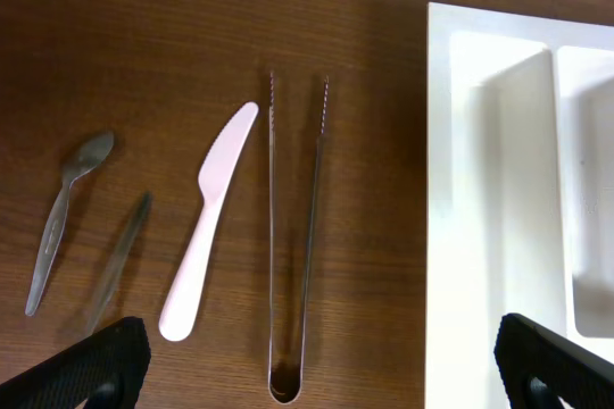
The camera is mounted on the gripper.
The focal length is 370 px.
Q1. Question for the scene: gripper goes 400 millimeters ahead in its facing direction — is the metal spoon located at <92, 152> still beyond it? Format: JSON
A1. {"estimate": false}

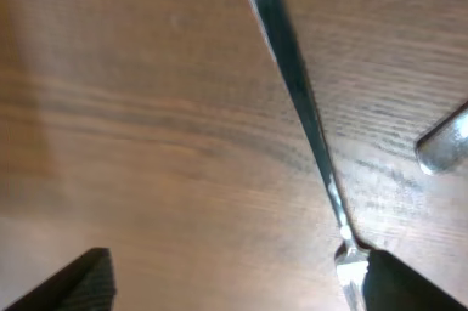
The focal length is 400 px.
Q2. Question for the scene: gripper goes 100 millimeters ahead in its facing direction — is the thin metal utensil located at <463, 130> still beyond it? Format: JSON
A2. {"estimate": false}

